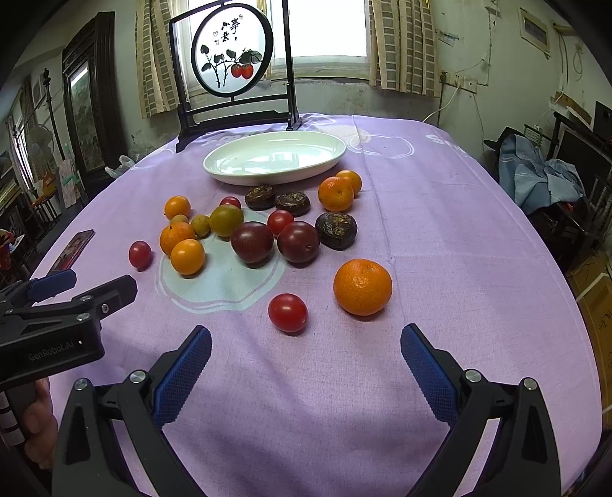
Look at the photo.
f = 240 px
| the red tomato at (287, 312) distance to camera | 165 mm |
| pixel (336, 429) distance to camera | 121 mm |
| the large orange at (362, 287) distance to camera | 166 mm |
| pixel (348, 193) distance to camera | 273 mm |
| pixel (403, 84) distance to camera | 738 mm |
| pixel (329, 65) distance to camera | 875 mm |
